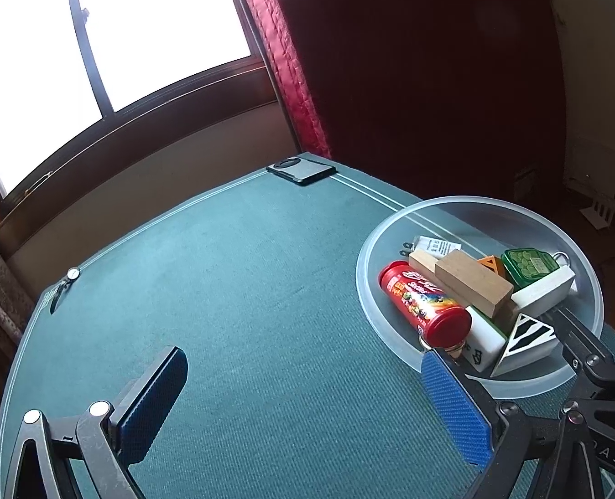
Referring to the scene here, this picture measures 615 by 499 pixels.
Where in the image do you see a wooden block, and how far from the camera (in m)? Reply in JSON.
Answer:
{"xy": [471, 282], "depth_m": 0.167}

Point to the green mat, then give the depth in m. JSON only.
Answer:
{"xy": [228, 303], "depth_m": 0.271}

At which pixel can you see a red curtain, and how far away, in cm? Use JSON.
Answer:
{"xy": [393, 71], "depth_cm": 50.9}

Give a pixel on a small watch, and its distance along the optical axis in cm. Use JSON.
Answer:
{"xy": [67, 278], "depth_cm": 42.8}

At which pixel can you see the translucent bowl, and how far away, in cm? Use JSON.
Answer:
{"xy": [480, 205], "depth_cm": 26.4}

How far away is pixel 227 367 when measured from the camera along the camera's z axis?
0.209 meters

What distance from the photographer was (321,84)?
477 millimetres

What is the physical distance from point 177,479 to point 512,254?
319 mm

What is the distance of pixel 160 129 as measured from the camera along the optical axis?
1.988 ft

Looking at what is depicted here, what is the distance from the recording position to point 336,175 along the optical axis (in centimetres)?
47.5

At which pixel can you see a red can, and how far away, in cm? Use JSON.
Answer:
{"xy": [423, 303], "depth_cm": 16.1}

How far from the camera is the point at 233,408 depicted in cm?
17.8

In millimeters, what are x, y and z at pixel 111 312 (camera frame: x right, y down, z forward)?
(-269, 82, 311)

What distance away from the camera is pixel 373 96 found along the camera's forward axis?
1.708 ft

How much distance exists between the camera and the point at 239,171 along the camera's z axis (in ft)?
2.401

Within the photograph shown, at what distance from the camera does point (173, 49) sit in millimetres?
614

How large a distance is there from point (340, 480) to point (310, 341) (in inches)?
4.40

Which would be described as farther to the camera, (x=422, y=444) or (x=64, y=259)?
(x=64, y=259)

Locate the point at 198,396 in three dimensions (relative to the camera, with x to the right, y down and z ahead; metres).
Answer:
(-0.087, 0.116, 0.191)

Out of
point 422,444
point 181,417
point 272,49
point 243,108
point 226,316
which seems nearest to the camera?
point 422,444

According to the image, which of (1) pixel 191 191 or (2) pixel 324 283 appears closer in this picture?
(2) pixel 324 283

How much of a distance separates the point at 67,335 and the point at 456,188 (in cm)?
95.6

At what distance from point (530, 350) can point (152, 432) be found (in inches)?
8.09
